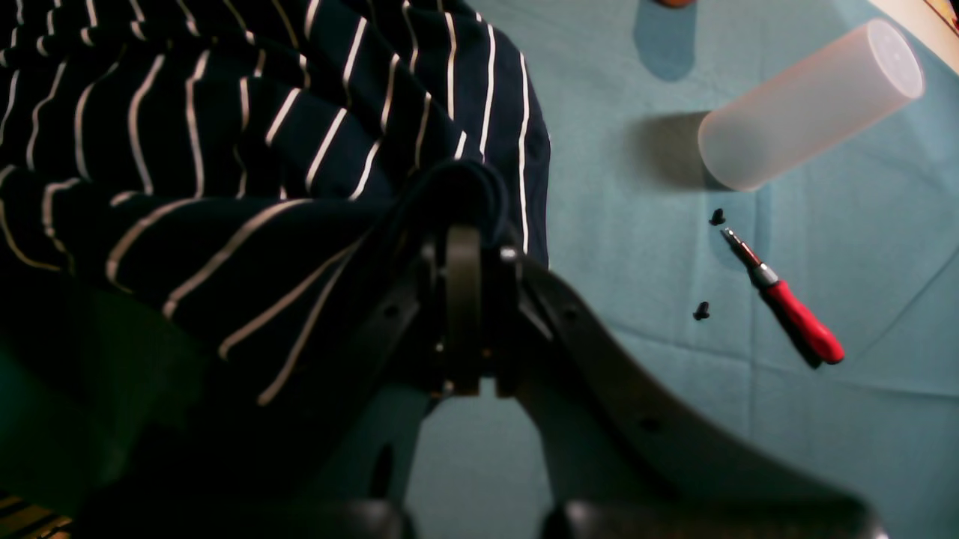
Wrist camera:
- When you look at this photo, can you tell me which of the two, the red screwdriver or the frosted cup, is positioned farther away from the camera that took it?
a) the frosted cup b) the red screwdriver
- b
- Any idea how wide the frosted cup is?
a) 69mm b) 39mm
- a
